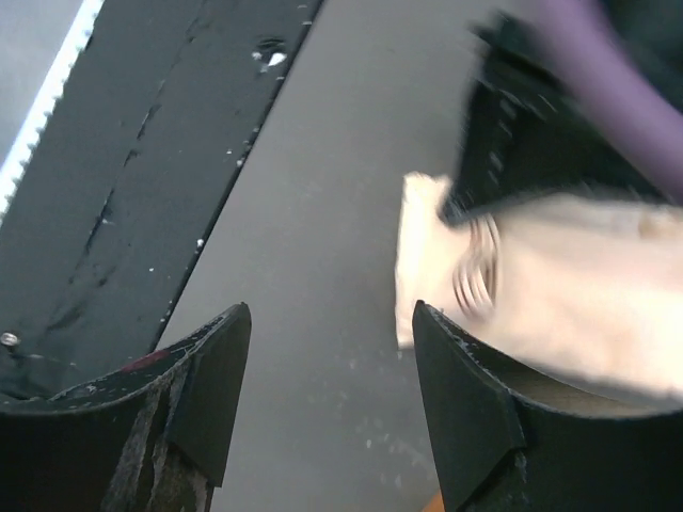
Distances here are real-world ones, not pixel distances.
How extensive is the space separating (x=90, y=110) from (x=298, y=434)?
0.228m

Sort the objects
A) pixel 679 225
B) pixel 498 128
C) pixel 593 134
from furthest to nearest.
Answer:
1. pixel 679 225
2. pixel 498 128
3. pixel 593 134

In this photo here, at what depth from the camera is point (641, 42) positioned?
0.121 metres

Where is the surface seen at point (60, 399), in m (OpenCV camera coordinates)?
(-0.049, 0.024, 0.072)

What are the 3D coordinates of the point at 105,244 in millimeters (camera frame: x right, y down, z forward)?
(-140, -9, 246)

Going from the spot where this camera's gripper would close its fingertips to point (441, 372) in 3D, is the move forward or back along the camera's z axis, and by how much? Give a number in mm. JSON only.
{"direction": "back", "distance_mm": 39}

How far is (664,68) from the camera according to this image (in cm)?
11.8

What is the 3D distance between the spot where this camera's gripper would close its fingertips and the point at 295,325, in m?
0.105

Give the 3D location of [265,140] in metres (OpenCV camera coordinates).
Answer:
(-0.046, -0.072, 0.250)

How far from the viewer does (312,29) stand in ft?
0.822

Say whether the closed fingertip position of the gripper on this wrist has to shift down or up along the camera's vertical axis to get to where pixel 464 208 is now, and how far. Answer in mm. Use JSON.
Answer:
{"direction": "up", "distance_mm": 47}

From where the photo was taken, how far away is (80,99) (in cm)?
24.3

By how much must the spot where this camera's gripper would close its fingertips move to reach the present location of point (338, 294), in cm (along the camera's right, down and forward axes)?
(0.2, 0.1, 10.1)

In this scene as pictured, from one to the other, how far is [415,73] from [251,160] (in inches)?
4.41

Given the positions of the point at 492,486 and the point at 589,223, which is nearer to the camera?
the point at 492,486

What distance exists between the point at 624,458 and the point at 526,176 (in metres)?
0.150

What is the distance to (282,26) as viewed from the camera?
24.9 centimetres

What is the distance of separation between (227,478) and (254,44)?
261 millimetres

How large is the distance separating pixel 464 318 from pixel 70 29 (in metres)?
0.285

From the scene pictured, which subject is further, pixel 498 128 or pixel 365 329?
pixel 365 329

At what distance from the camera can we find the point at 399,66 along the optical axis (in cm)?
25.0

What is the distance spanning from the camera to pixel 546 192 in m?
0.171

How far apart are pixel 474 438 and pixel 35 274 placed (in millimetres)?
263

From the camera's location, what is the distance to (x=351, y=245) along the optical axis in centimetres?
25.0

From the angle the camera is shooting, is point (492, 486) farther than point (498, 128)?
No

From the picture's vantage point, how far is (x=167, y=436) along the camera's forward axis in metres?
0.077

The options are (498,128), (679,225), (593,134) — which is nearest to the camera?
(593,134)
